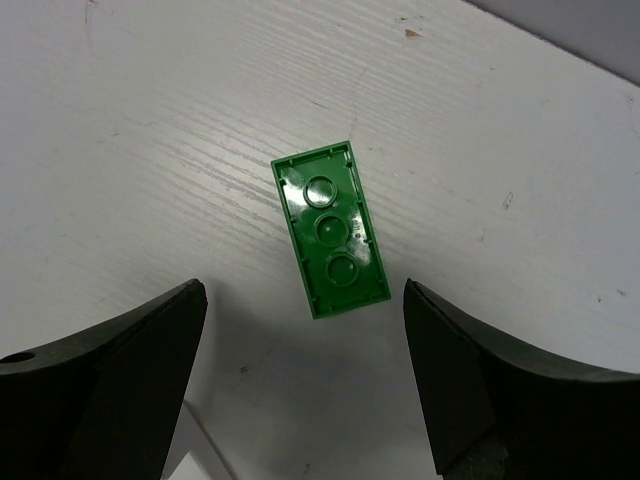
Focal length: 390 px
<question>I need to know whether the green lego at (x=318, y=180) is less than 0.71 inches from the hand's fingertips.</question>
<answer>no</answer>
